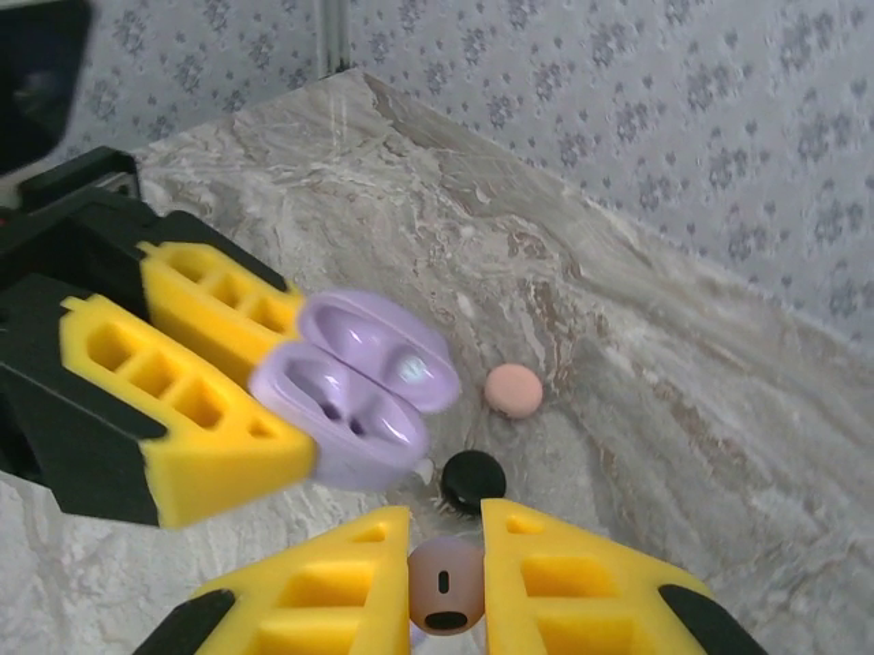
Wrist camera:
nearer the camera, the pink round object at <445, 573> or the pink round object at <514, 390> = The pink round object at <445, 573>.
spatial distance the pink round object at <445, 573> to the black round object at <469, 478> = 32.1 centimetres.
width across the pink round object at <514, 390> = 4.9 centimetres.
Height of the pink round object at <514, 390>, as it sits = 1.9 centimetres.
